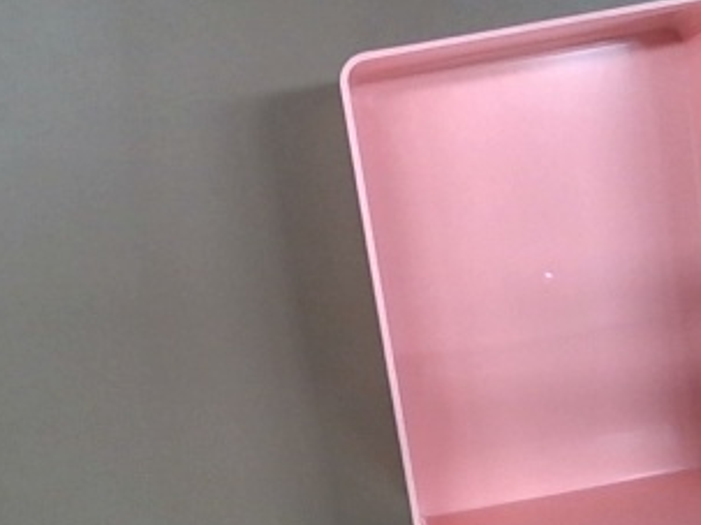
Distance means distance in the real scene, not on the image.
The vector from the spot at pixel (375, 345) to the spot at pixel (396, 10) has a length of 22 centimetres.
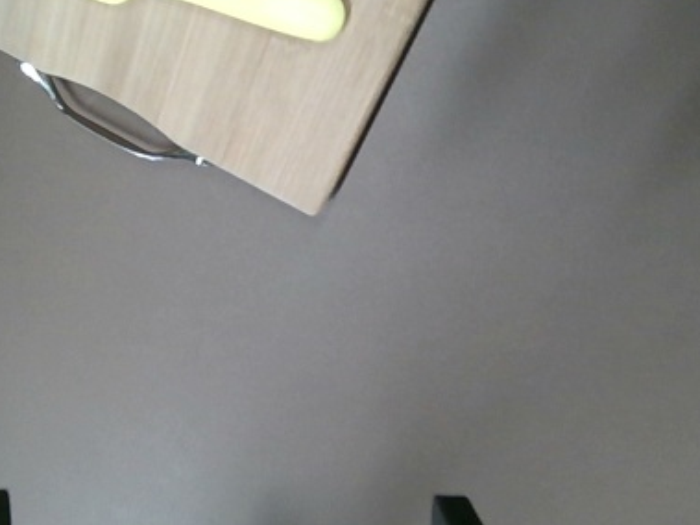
The vector from the spot at pixel (639, 389) to the spot at pixel (651, 126) has a length of 13 centimetres.
